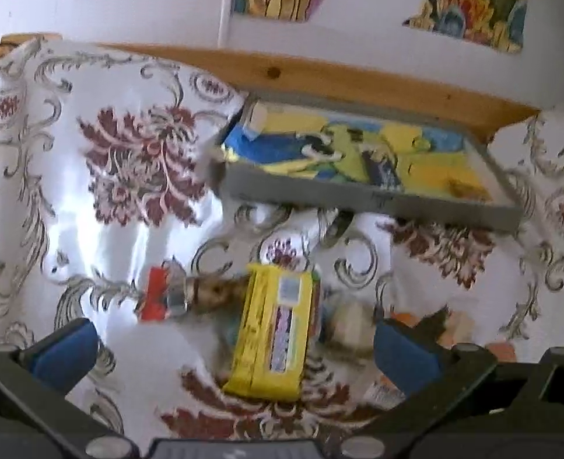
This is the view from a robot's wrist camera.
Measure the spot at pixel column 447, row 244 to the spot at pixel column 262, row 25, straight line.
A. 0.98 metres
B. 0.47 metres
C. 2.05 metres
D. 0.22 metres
B
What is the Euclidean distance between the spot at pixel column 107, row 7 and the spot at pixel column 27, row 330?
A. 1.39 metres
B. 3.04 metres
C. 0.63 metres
C
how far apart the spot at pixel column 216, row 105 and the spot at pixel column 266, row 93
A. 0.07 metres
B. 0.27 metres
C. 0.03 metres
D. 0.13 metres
D
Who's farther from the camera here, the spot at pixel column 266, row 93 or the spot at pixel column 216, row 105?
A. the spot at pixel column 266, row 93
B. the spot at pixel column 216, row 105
A
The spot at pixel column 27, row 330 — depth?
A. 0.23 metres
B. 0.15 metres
A
